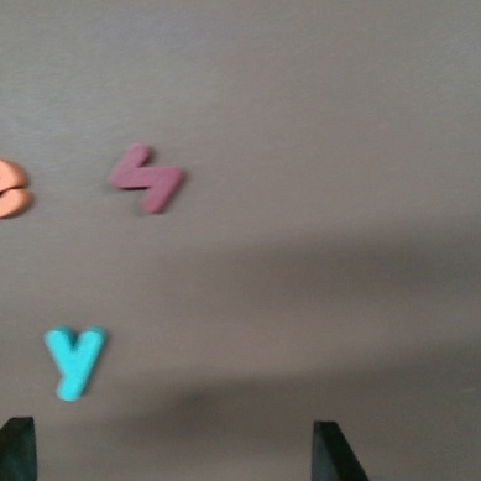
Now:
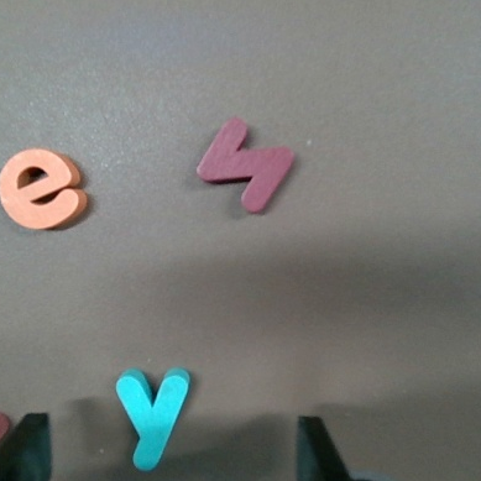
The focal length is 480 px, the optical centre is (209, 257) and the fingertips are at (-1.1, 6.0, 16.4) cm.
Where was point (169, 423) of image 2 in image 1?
[87, 366]
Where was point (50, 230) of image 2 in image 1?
out of view
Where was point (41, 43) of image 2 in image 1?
out of view
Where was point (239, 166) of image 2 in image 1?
[140, 178]
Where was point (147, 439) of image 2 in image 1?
[68, 377]
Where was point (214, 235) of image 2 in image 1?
[123, 228]
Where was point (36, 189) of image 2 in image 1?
out of view
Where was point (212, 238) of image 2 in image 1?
[121, 230]
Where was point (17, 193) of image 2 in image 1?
out of view
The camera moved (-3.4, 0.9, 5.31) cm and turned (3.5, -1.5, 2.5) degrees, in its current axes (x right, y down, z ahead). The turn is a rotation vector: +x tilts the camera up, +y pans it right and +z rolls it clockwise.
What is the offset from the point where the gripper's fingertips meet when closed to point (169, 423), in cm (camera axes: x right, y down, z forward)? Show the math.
In image 1: (87, 366)
Lens distortion: small
Without the rotation = (87, 366) rotated by (-3.5, 1.5, -2.5) degrees = (104, 402)
Disparity in x = 104 - 169 = -65 px
Pixels from centre = 104 - 209 = -105 px
Depth = (focal length * move right - pixels from centre * move ahead) / disparity = (480 * (-3.4) - (-105) * 5.31) / (-65) = (-1632 - (-557.55)) / (-65) = -1074.45 / (-65) = 16.5 cm
Right of the camera = (x - centre x) * depth / focal length = (169 - 209) * 16.5 / 480 = -1.4 cm
Down from the camera = (y - centre y) * depth / focal length = (423 - 257) * 16.5 / 480 = 5.7 cm
From the fingertips = (right, down, depth) - fingertips = (-1.4, 5.7, 16.5) - (-1.1, 6.0, 16.4) = (-0.3, -0.3, 0.1) cm
Between the fingers? yes
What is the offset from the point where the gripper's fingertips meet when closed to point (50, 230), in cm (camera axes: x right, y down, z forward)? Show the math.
In image 1: out of view, so can't triangulate
Depth by eye ≈ 16.2 cm
Right of the camera = (x - centre x) * depth / focal length = (50 - 209) * 16.2 / 480 = -5.4 cm
Down from the camera = (y - centre y) * depth / focal length = (230 - 257) * 16.2 / 480 = -0.9 cm
From the fingertips = (right, down, depth) - fingertips = (-5.4, -0.9, 16.2) - (-1.1, 6.0, 16.4) = (-4.3, -6.9, -0.2) cm
Between the fingers? no
